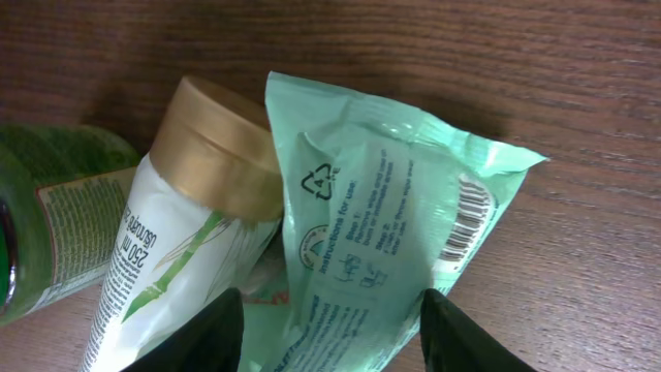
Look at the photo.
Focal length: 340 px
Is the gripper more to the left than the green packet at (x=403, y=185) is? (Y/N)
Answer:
Y
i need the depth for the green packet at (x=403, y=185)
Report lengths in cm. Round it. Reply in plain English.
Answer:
That's 8 cm.
